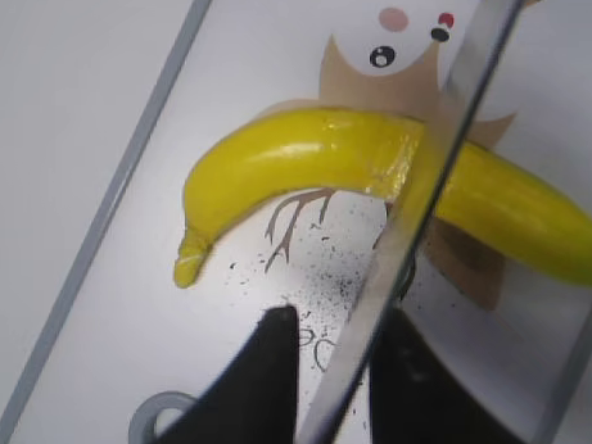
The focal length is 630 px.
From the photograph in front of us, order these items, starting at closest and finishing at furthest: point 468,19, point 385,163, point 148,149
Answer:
point 385,163, point 468,19, point 148,149

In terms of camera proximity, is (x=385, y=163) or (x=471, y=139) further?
(x=471, y=139)

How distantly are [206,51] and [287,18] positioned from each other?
1.57 inches

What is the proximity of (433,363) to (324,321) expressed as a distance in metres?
0.186

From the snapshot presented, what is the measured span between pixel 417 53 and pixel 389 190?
0.220ft

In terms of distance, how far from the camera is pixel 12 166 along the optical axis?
30.4 centimetres

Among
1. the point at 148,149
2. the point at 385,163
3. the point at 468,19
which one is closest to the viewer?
the point at 385,163

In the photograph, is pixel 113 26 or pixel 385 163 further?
pixel 113 26

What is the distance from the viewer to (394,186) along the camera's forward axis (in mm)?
246

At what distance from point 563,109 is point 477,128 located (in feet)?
0.121

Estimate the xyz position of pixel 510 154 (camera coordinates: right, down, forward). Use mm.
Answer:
(93, -29, 268)

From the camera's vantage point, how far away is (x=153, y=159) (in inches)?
11.43

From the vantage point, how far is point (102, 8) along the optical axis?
29.5 cm

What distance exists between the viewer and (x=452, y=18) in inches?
10.51

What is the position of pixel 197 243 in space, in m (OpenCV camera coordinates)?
(-0.043, 0.009, 0.275)

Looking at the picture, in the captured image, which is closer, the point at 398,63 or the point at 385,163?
the point at 385,163

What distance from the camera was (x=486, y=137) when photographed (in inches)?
10.58

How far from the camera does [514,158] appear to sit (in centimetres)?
26.8

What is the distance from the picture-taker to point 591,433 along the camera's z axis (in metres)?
0.273

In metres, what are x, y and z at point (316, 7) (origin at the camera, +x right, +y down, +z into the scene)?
(0.009, -0.095, 0.275)

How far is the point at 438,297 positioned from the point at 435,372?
0.609 ft

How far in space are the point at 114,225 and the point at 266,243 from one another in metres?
0.071

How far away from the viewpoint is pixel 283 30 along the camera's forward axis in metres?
0.278
